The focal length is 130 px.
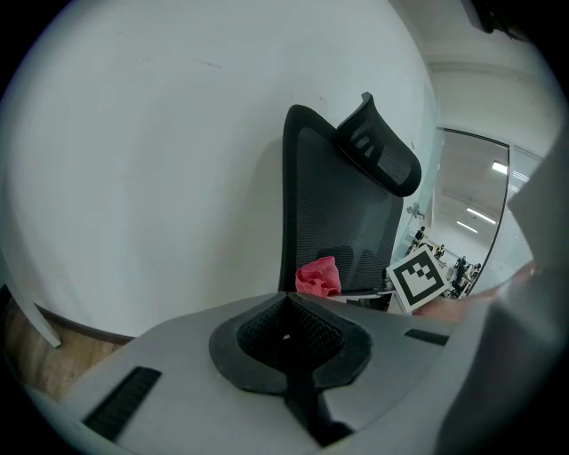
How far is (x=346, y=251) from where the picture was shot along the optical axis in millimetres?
308

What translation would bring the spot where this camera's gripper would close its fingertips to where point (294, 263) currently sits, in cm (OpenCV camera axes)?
(0.9, 1.6, 13.7)

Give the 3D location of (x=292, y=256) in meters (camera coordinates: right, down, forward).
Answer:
(0.014, 0.055, 0.244)

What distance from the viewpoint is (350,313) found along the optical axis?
0.226ft

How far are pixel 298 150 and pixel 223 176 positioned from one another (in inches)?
6.26

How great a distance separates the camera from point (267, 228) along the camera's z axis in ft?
1.052

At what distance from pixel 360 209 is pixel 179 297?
19.77 inches

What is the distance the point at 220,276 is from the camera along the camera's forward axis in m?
0.288

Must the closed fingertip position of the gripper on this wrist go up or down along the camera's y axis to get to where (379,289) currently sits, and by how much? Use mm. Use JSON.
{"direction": "down", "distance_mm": 47}

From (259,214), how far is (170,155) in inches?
8.80

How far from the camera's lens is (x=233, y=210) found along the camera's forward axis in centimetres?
27.8

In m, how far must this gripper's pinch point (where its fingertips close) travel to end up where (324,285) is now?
0.139

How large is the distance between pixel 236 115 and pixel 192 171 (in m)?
0.144

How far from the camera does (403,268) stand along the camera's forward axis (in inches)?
5.59

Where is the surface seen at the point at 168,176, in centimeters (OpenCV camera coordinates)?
(-22.5, -9.7, 20.1)

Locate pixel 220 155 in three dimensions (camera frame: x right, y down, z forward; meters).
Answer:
(-0.131, -0.142, 0.235)

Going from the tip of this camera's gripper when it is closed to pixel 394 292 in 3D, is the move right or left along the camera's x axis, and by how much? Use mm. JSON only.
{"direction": "right", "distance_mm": 135}

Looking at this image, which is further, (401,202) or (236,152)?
(401,202)

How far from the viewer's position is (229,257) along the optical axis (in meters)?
0.293

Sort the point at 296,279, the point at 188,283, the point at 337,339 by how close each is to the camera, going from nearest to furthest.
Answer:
the point at 337,339 → the point at 296,279 → the point at 188,283

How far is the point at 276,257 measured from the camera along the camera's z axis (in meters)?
0.345

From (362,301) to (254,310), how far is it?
6.96 inches

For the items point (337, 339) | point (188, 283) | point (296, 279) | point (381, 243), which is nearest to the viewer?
point (337, 339)

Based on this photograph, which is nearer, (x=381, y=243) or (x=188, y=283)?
(x=188, y=283)

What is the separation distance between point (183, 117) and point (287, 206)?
26.6 cm

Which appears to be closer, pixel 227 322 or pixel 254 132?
pixel 227 322

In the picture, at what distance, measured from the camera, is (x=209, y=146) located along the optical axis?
0.219 meters
